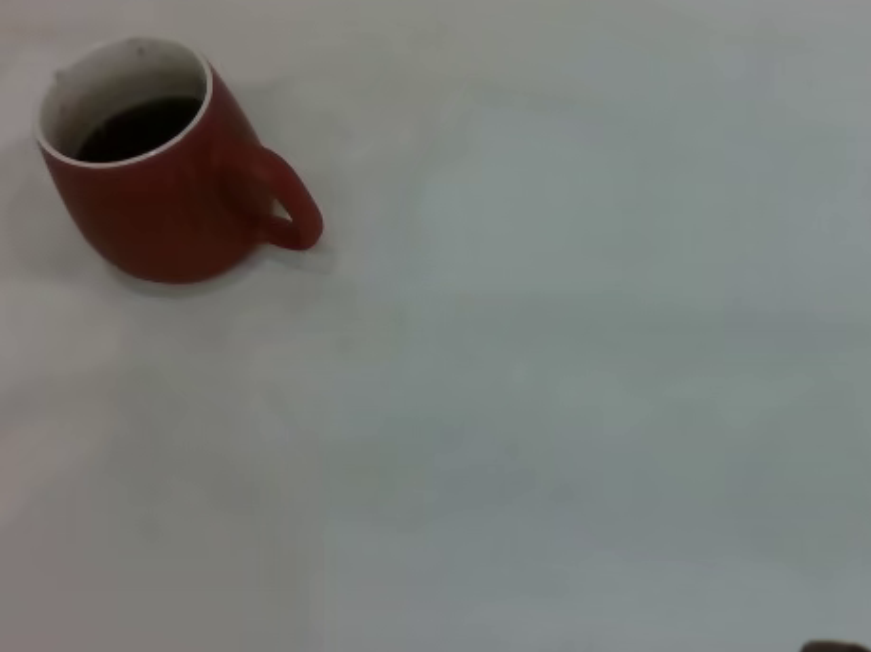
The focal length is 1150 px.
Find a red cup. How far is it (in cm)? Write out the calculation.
Location: (175, 215)
Edge pixels: (85, 238), (242, 114)
Size in the image = sqrt((242 - 85)**2 + (238 - 114)**2) = 200 px
Physical size ~ 9.7 cm
Depth = focal length * physical size / size in the image = 1150 * 9.7 / 200 = 55.8 cm
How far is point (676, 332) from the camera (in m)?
0.56
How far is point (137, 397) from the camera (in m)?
0.55
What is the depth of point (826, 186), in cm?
59.9
